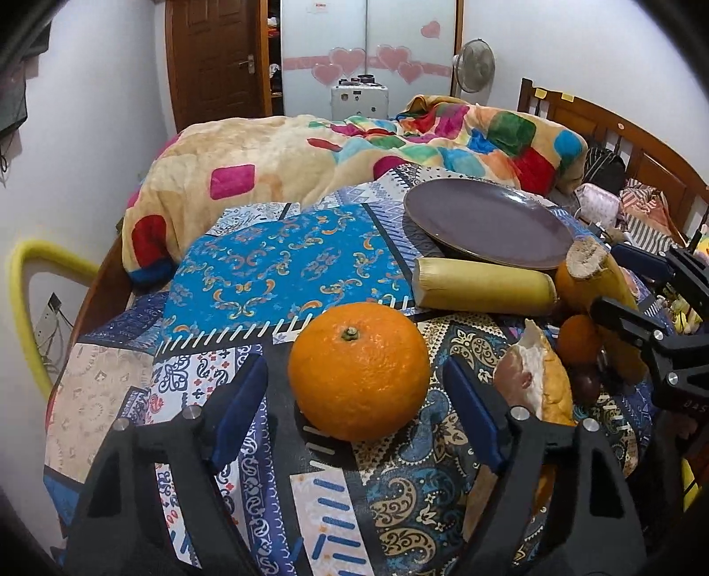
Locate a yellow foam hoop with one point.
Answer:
(17,289)

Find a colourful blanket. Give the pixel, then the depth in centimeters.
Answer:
[310, 151], 50.3 centimeters

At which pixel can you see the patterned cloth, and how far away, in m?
[275, 262], 0.226 m

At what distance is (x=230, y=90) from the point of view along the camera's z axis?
174.5 cm

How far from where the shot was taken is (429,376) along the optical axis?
0.107m

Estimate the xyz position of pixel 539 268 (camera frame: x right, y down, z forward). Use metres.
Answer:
(0.147, -0.013, 0.181)

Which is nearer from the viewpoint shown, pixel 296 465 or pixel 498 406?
pixel 498 406

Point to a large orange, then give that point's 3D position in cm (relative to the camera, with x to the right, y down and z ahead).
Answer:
(359, 370), at (0.2, 3.1, 9.8)

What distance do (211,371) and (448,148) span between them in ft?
2.287

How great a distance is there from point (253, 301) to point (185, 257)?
0.420 feet

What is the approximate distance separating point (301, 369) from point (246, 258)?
15.6 cm

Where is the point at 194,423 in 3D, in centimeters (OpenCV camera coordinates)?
(-4.6, 4.0, 6.1)

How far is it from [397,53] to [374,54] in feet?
0.592

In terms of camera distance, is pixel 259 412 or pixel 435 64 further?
pixel 435 64

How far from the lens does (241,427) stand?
0.078 metres

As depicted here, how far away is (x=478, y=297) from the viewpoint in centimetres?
16.6

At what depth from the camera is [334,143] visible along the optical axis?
2.027 feet

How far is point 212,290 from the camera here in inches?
8.02

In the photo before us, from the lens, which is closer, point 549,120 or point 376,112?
point 549,120

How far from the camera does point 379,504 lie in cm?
9.4

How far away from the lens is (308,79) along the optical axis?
149.2 centimetres
